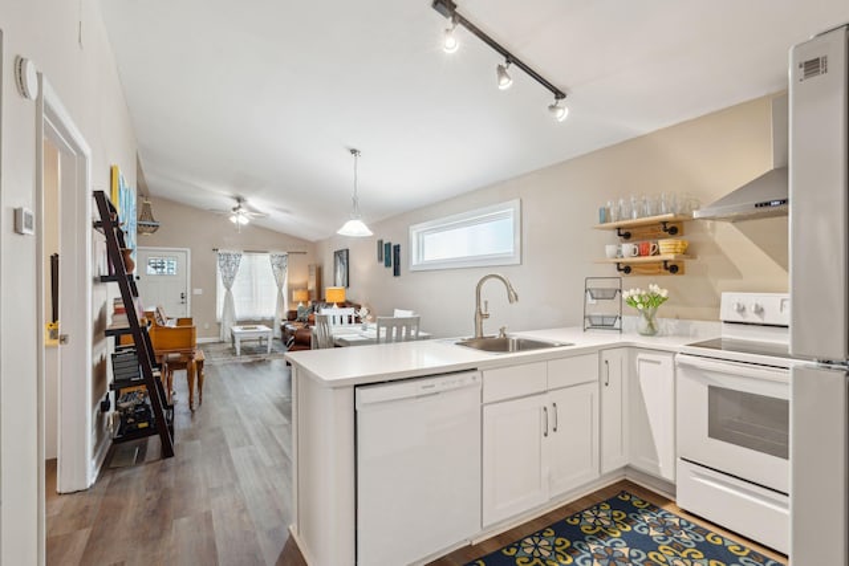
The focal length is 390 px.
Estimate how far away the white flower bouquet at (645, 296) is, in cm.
262.3
